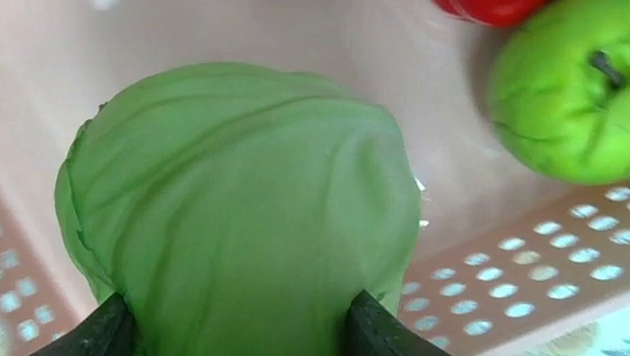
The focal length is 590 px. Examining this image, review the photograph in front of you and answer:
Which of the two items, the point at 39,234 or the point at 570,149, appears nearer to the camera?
the point at 570,149

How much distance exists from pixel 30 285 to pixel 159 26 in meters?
0.128

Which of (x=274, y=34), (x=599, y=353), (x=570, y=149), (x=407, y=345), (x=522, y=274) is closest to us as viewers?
(x=407, y=345)

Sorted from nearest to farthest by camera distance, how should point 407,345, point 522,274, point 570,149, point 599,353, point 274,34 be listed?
point 407,345, point 570,149, point 522,274, point 274,34, point 599,353

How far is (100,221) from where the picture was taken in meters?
0.116

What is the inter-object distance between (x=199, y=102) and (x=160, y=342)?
0.049m

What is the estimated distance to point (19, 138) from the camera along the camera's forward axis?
256 mm

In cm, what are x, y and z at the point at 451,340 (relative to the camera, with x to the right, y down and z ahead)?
(4.6, 5.6, 20.6)

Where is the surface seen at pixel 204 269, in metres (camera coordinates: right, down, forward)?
(-0.022, 0.018, 0.113)

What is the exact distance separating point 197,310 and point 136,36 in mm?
170

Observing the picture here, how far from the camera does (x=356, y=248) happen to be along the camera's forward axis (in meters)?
0.122

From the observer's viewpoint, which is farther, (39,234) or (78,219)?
(39,234)

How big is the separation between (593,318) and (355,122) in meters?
0.115

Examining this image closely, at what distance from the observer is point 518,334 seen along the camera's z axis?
19.3cm

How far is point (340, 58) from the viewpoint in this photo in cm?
25.4

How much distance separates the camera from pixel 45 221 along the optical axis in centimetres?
26.5

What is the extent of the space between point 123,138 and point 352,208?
4.8cm

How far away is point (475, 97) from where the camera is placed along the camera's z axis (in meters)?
0.258

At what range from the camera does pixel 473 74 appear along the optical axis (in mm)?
257

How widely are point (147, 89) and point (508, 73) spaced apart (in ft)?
0.438

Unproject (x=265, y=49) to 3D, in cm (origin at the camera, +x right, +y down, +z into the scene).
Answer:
(-2.2, -5.4, 25.3)

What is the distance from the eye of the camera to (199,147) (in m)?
0.115

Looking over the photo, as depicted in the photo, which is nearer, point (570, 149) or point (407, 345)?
point (407, 345)
